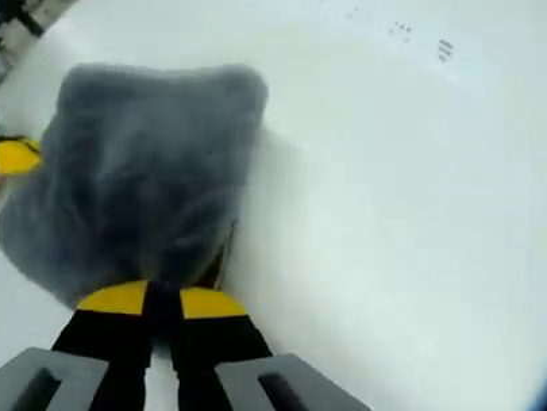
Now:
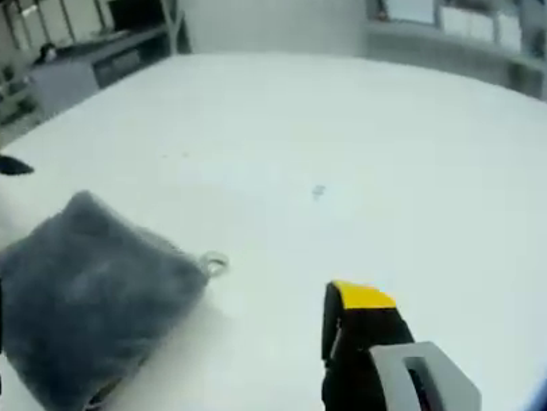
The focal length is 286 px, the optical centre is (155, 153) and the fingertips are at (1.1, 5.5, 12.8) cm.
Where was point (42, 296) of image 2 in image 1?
[73, 195]
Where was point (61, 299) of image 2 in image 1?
[96, 188]
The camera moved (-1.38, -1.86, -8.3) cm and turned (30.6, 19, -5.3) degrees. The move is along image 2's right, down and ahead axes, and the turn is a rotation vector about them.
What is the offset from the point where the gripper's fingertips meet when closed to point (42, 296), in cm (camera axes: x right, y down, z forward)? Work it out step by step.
Match in image 1: (73, 195)
Lens distortion: too large to triangulate
Depth by eye ~ 17.6 cm
Right of the camera ~ -8.2 cm
Down from the camera ~ 10.4 cm
From the fingertips = (right, down, depth) - fingertips = (-8.2, 10.4, 17.6) - (1.1, 5.5, 12.8) = (-9.3, 4.9, 4.8) cm
Is that point where the fingertips would close? no
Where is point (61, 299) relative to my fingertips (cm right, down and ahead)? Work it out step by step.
Match in image 1: (96, 188)
Lens distortion: too large to triangulate
Depth by eye ~ 17.5 cm
Right of the camera ~ -6.7 cm
Down from the camera ~ 10.3 cm
From the fingertips = (right, down, depth) - fingertips = (-6.7, 10.3, 17.5) - (1.1, 5.5, 12.8) = (-7.8, 4.8, 4.7) cm
Is that point where the fingertips would close? no
